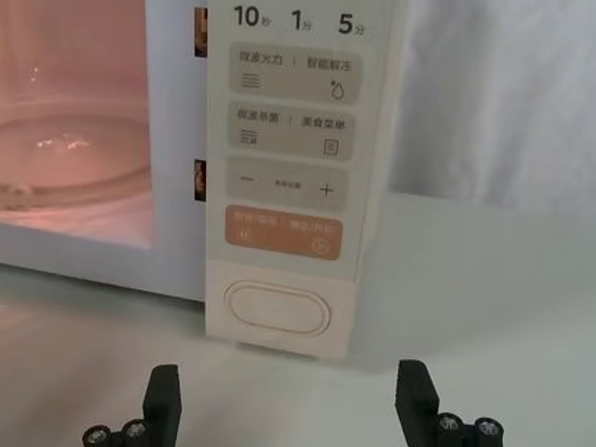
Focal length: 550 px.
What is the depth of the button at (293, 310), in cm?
29.3
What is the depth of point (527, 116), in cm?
57.0
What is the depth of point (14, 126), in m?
0.498
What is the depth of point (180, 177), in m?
0.275
